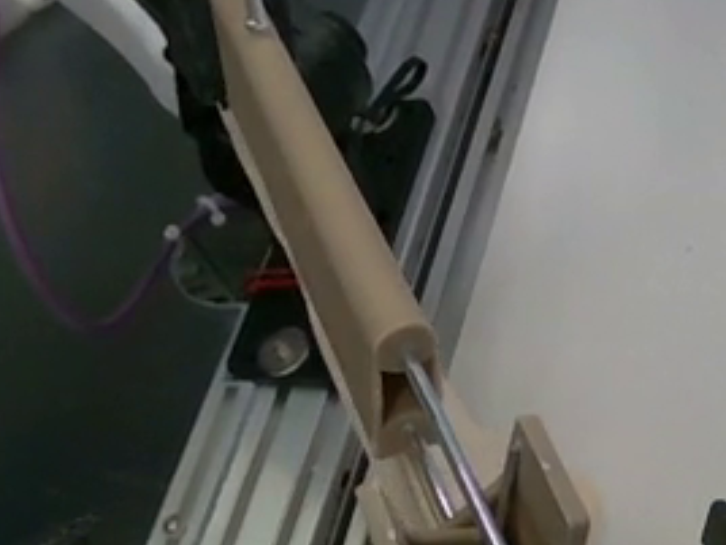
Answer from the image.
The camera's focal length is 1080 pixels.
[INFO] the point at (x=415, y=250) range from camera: 0.587 m.
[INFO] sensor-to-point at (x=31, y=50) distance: 0.864 m.
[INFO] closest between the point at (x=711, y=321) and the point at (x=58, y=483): The point at (x=711, y=321).
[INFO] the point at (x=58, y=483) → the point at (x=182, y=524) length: 0.088 m.
